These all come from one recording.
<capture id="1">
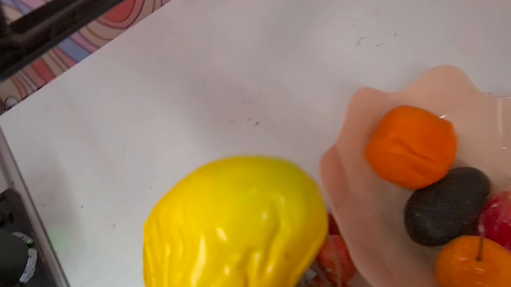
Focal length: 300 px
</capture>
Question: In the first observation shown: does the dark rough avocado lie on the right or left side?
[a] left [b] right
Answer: b

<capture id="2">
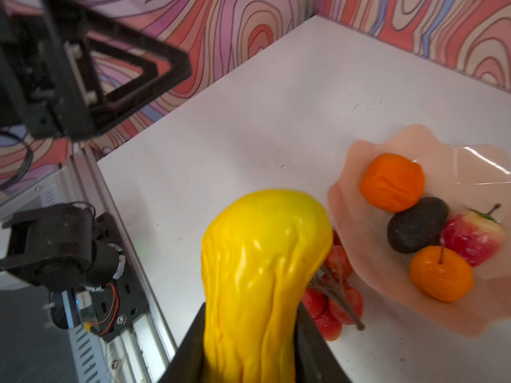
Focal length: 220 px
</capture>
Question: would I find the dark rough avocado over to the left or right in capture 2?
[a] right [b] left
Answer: a

